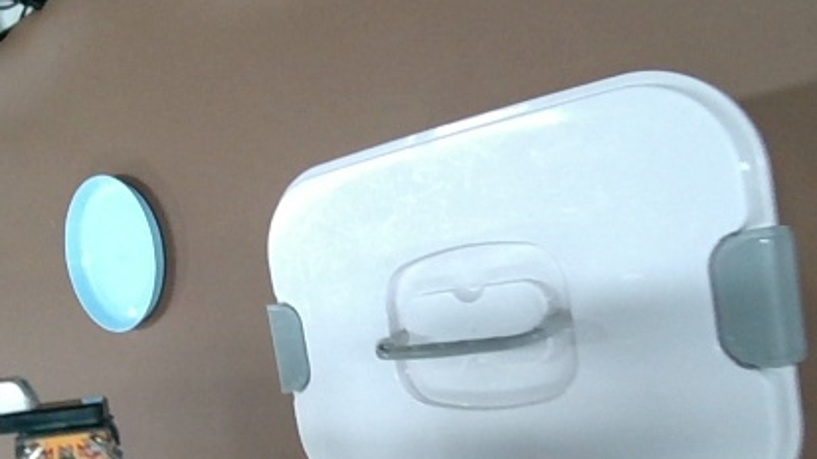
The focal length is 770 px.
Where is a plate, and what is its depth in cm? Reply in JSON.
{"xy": [117, 256], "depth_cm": 91.1}
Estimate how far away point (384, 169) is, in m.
0.471
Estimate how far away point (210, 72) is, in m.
0.778
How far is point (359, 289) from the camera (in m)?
0.499
